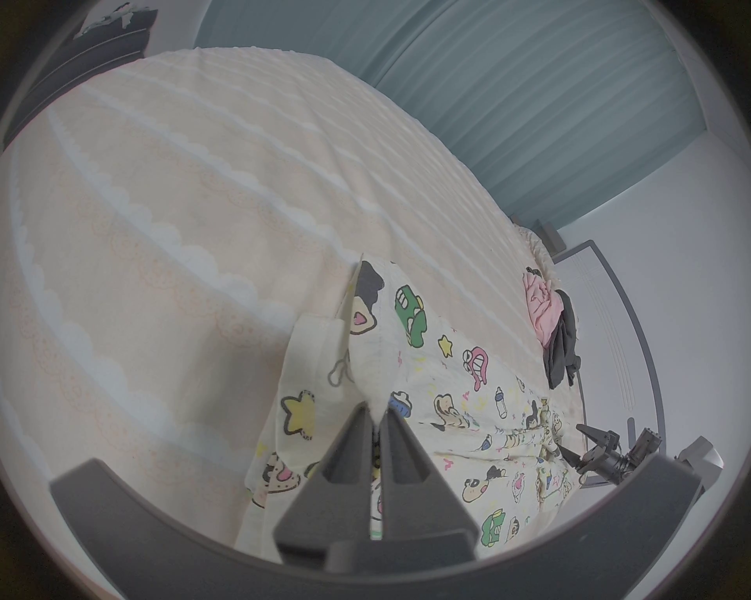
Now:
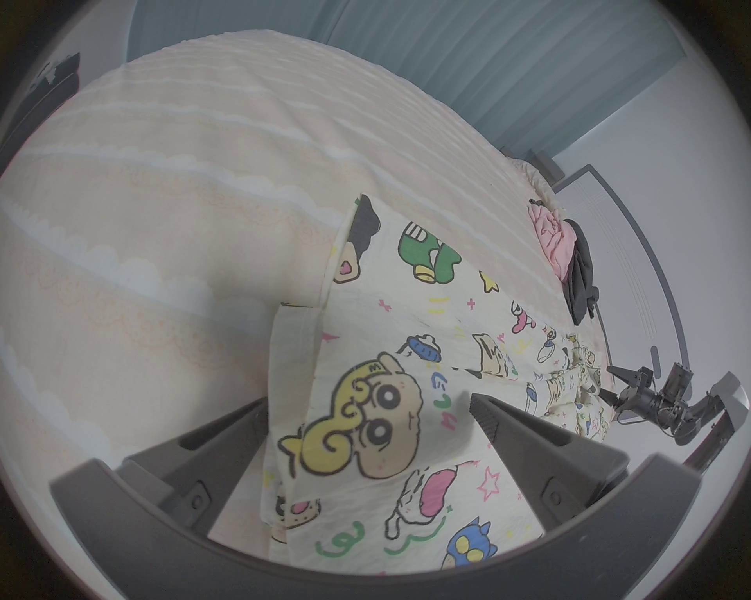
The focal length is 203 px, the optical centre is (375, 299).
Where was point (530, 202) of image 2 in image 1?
[527, 269]
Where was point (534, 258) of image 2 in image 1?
[518, 322]
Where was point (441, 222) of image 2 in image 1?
[438, 279]
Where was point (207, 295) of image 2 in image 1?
[252, 292]
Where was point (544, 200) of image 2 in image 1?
[541, 269]
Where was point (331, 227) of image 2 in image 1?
[351, 266]
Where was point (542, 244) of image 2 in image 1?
[530, 310]
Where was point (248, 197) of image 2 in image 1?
[295, 227]
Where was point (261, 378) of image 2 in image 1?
[278, 363]
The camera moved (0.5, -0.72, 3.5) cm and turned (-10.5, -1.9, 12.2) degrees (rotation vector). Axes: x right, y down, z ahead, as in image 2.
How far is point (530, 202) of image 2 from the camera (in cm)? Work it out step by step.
Same point in image 1: (527, 269)
Lens distortion: too large to triangulate
Depth by eye: about 58.4 cm
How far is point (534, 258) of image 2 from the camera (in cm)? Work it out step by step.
Same point in image 1: (518, 322)
Lens distortion: too large to triangulate
Depth by eye: about 32.2 cm
